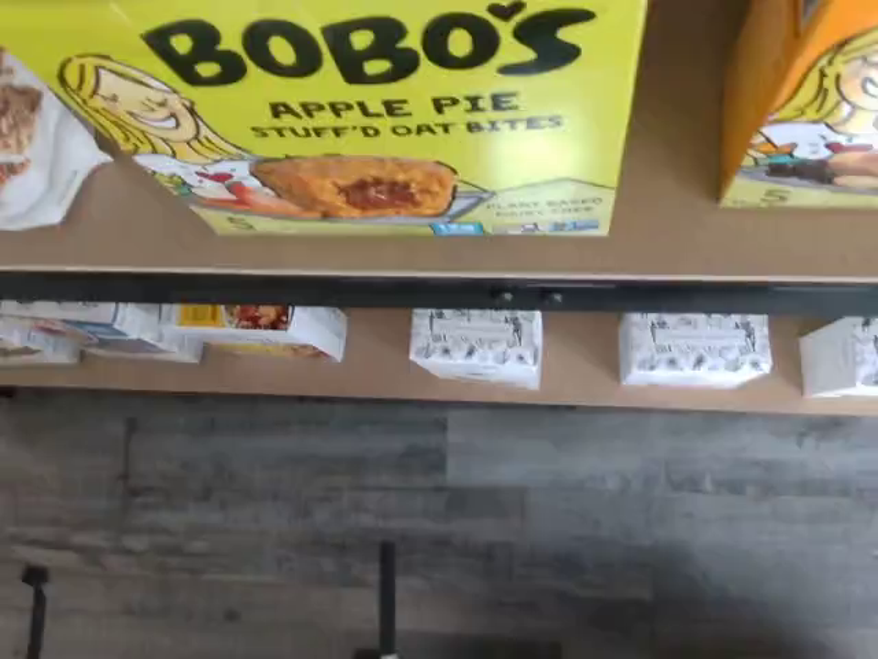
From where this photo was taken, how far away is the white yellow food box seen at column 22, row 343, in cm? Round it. 93 centimetres
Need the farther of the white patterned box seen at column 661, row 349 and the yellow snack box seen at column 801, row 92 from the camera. the white patterned box
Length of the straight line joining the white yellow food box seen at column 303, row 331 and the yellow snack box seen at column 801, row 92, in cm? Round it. 67 centimetres
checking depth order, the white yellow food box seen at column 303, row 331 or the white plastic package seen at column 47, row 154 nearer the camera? the white plastic package
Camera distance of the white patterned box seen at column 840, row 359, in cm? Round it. 79 centimetres
